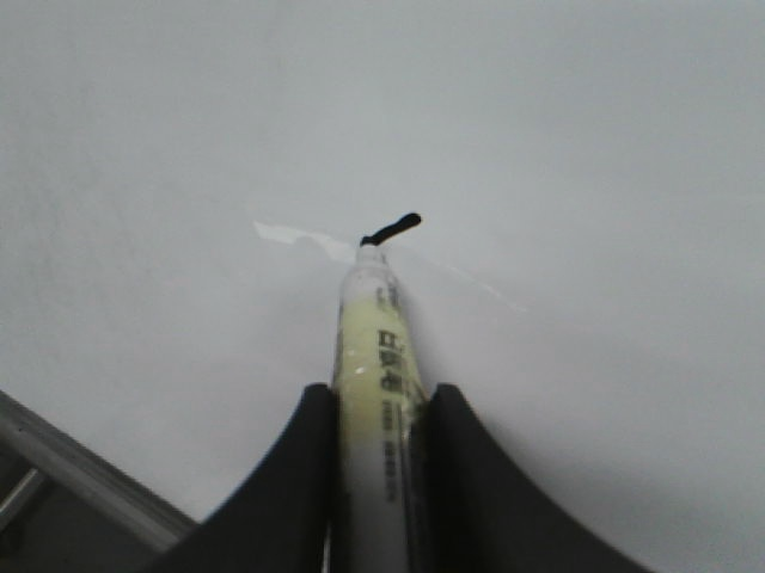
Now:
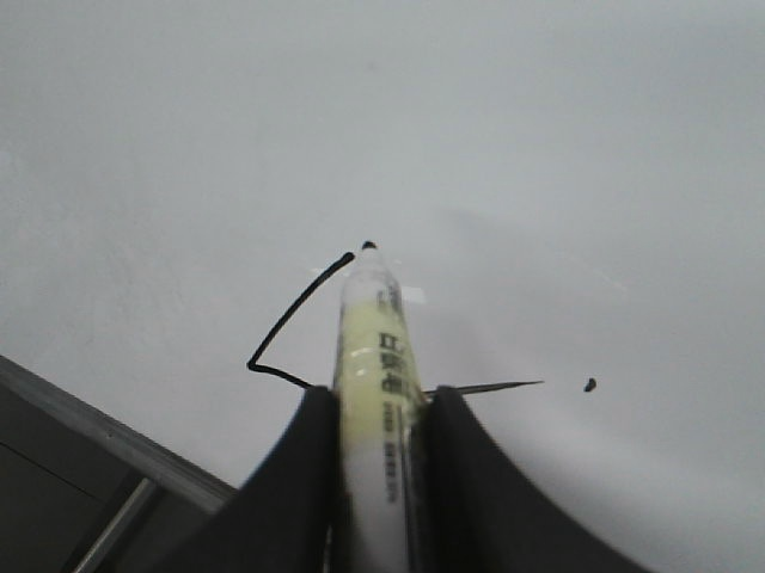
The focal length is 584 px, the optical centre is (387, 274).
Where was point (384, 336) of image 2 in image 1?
moved
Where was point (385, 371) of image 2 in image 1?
moved
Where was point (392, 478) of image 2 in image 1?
moved
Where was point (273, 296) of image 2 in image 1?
[279, 264]
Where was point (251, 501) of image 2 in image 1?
on the gripper
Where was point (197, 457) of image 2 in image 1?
[147, 475]
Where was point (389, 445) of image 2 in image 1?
moved
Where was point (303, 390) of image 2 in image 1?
hidden
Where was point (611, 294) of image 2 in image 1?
out of view
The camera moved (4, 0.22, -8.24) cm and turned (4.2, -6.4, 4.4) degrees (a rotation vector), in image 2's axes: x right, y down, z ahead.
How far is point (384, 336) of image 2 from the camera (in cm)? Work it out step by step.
Same point in image 1: it moved, so can't triangulate
Depth ≈ 12.2 cm
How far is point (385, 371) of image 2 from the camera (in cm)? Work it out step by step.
Same point in image 1: it moved, so can't triangulate
Depth ≈ 11.2 cm
